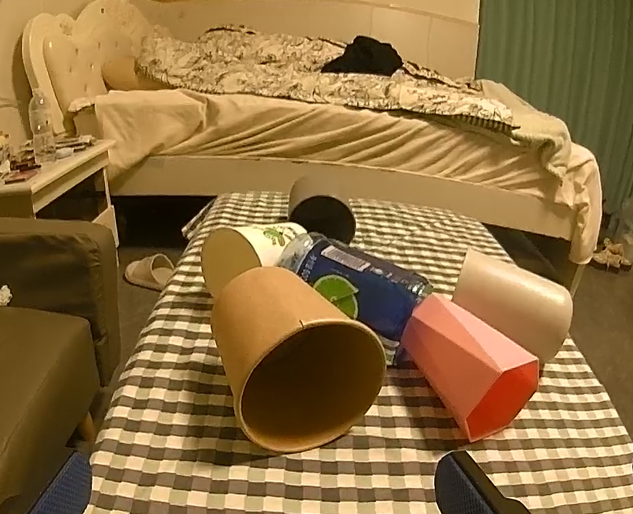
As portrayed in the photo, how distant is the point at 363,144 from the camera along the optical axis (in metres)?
1.329

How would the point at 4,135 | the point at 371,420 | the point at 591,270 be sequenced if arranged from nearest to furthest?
the point at 371,420 < the point at 4,135 < the point at 591,270

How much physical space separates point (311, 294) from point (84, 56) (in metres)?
1.645

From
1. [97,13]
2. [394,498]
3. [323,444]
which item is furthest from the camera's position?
[97,13]

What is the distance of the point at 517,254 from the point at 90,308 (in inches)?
65.60

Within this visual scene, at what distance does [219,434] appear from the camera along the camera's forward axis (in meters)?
0.228

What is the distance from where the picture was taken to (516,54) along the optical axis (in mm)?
2555

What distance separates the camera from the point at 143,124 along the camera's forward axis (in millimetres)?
1287

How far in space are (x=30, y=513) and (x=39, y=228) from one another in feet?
2.418

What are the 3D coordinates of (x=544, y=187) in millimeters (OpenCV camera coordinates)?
(833, -284, 1367)

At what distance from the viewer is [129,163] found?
1283 millimetres

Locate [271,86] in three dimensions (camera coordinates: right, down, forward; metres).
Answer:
(-0.140, -0.608, 1.392)

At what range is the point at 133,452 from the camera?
20.7cm

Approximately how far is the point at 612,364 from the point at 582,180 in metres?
0.666

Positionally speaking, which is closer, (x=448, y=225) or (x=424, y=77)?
(x=448, y=225)

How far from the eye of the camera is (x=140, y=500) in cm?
17.9

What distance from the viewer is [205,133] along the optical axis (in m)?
1.305

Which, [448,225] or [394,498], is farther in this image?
[448,225]

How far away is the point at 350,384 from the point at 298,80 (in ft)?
4.440

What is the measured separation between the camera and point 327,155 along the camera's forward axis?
133.8cm

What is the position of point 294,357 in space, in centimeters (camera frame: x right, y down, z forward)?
(-1.5, 6.9, 28.4)

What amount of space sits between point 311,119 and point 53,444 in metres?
1.143

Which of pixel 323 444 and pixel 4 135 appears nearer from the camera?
pixel 323 444
